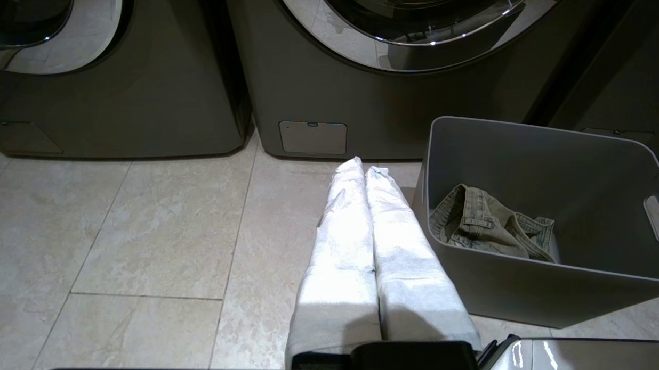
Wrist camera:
<question>What is the depth value of the point at [202, 92]? (Unit: mm)</question>
<answer>751 mm.</answer>
<question>Tell me the distance from the viewpoint to the point at [626, 207]. (Unit: mm)</question>
<answer>585 mm.</answer>
<question>How far is the point at [200, 265] located from the point at [626, 207]? (Unit: mm)</question>
<answer>828 mm.</answer>
